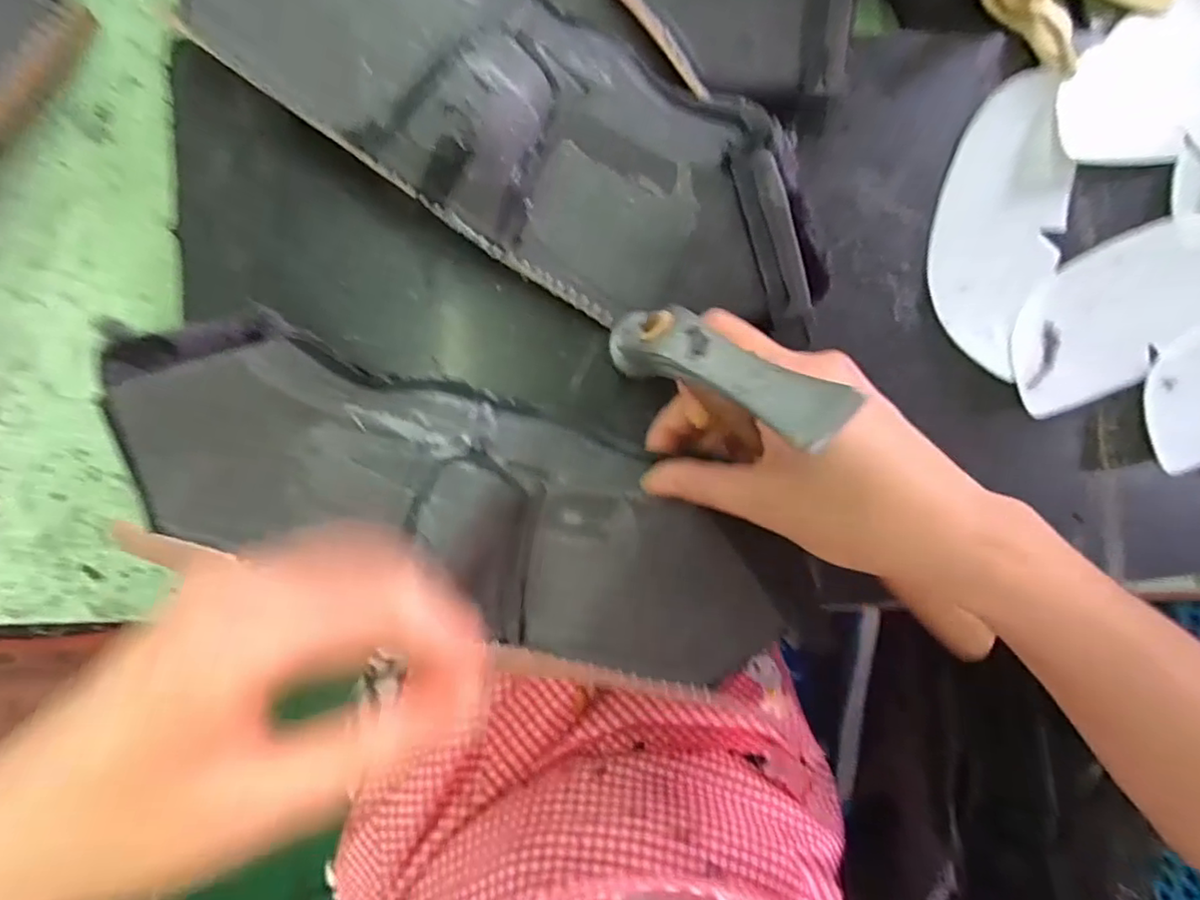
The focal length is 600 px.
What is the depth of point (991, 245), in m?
0.31
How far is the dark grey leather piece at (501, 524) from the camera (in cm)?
26.9
